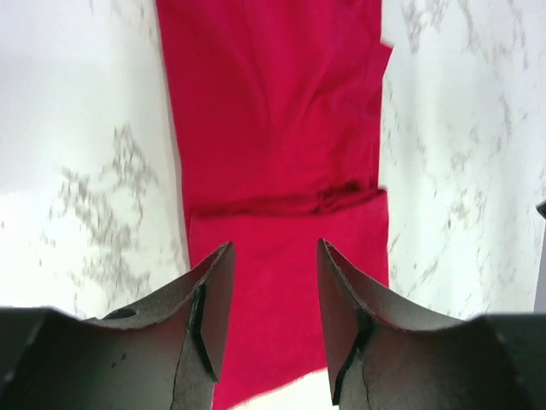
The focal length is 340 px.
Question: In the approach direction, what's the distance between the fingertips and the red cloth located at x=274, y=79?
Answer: 7 in.

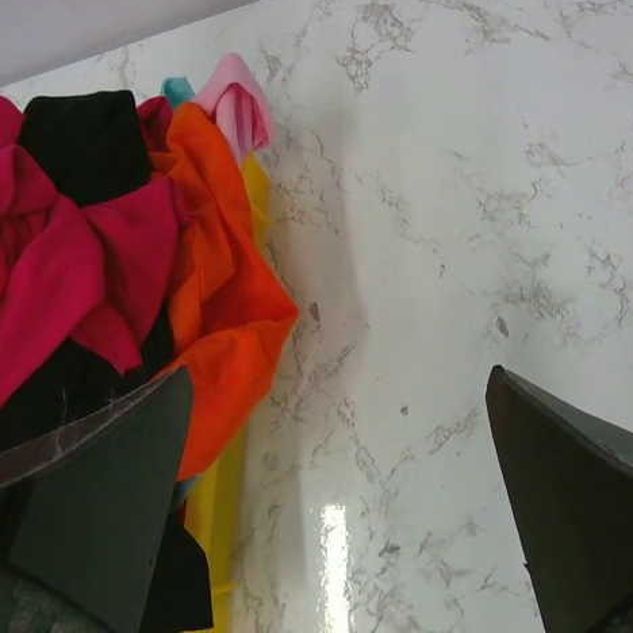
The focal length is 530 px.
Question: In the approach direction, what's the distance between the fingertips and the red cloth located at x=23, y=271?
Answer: 4 in.

